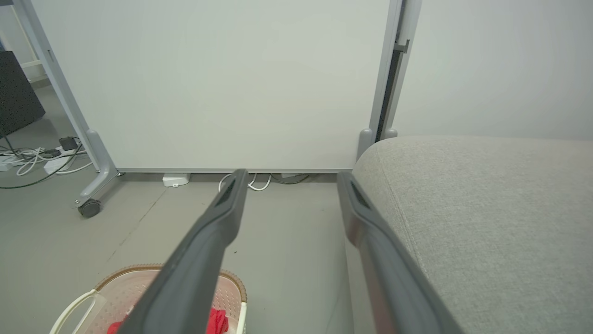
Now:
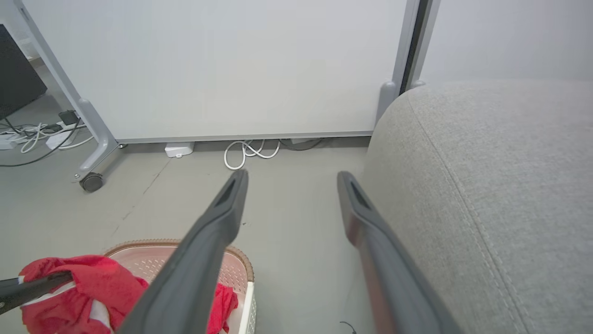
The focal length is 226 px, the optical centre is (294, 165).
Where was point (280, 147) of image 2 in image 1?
[270, 181]
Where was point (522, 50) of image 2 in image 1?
[476, 106]
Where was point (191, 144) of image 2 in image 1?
[187, 175]
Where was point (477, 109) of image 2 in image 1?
[424, 163]
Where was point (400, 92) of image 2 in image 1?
[376, 138]
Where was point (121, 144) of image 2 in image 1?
[120, 173]
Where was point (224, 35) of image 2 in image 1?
[227, 86]
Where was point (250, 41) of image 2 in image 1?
[249, 91]
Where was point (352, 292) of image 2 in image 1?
[332, 317]
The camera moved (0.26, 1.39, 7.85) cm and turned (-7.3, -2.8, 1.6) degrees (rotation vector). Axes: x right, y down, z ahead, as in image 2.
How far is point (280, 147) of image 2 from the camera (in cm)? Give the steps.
Match in image 1: (270, 181)
Lens distortion: small
Corrected for the turn = (270, 181) rotated by (7.3, 2.8, -1.6) degrees = (281, 153)
Disparity in y = 153 - 147 = 6 px, too small to triangulate
Depth ≈ 83.0 cm
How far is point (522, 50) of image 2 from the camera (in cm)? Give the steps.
Match in image 1: (476, 106)
Lens distortion: too large to triangulate
Depth ≈ 54.1 cm
